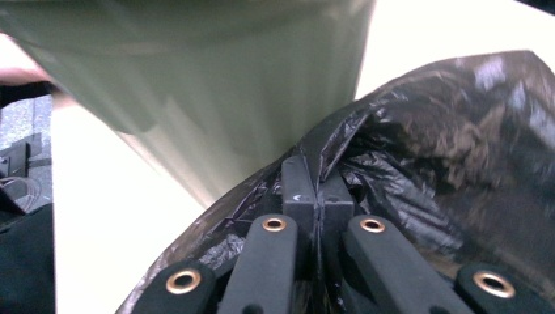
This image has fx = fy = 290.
the spot at [18, 190] compared to the spot at [60, 230], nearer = spot at [60, 230]
lens-to-spot at [427, 46] distance (m) = 0.34
depth order the spot at [522, 30] vs the spot at [262, 253] - farther = spot at [522, 30]
measured distance the spot at [45, 211] to the spot at [427, 46] (m) = 0.51
distance between the spot at [33, 141] and the spot at [262, 253] (m) = 1.63
